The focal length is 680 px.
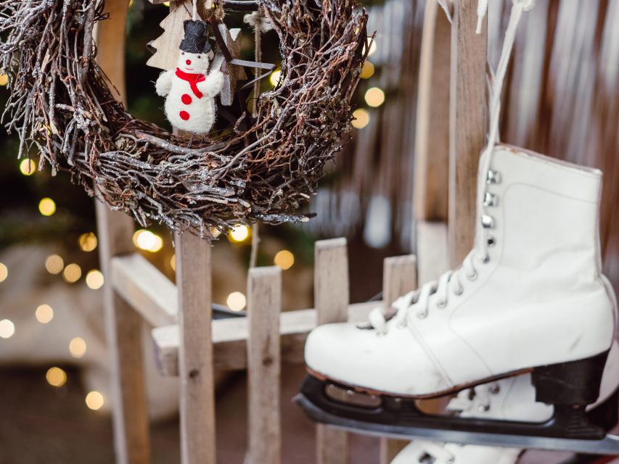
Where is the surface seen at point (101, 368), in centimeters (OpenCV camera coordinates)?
(-56, 37, 182)

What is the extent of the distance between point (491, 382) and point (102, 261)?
0.71 meters

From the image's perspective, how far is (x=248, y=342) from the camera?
3.24ft

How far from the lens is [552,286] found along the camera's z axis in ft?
2.65

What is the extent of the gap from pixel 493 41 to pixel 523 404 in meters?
1.66

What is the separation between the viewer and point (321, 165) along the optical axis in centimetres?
69

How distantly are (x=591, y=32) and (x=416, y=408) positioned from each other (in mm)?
1763

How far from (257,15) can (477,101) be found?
304mm

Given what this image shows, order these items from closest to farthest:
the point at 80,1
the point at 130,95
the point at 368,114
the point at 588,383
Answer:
1. the point at 80,1
2. the point at 588,383
3. the point at 130,95
4. the point at 368,114

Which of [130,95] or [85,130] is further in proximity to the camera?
[130,95]

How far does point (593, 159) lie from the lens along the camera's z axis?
7.68 ft

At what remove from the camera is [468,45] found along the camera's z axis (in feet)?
2.65

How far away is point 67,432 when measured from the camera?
68.1 inches

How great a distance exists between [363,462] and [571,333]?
3.20ft

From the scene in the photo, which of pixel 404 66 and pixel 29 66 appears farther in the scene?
pixel 404 66

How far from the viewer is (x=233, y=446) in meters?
1.70

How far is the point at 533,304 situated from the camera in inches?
32.0

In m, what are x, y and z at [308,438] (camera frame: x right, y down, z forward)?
(0.00, 0.53, 1.74)

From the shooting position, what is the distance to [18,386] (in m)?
1.89

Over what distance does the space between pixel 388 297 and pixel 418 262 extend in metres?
0.07

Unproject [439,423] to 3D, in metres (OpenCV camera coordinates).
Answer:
(0.17, 0.25, 0.89)

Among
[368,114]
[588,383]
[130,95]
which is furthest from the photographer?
[368,114]

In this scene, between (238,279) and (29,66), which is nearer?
(29,66)
